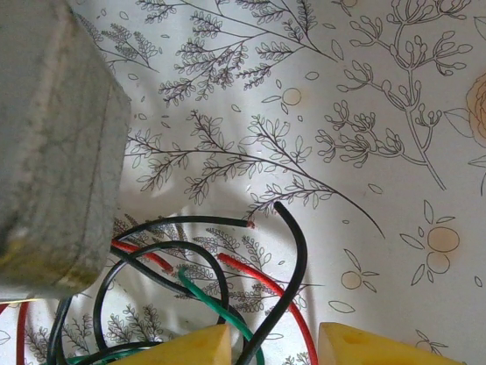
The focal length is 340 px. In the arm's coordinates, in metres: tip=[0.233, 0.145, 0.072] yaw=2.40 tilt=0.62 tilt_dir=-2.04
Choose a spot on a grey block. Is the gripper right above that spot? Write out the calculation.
Grey block: at (40, 140)
Where the gripper would land: (298, 311)
Offset right in the image ≈ -0.020 m
Offset up in the image ≈ 0.036 m
Image right, in the arm's axes = (cos(yaw), sin(yaw)) = (cos(2.40), sin(2.40)) = (-0.737, 0.675)
Image up, in the arm's axes = (-sin(yaw), cos(yaw)) = (-0.675, -0.737)
Move = offset right · image right + offset up · image up = -0.020 · (-0.737, 0.675) + 0.036 · (-0.675, -0.737) = (-0.010, -0.040) m
Target = tip + move = (0.233, 0.145) + (-0.010, -0.040) = (0.223, 0.105) m
Length of the move = √((-0.010)² + (-0.040)²) = 0.041 m
Lined up (within 0.02 m)? 0.041 ≥ 0.02, so no
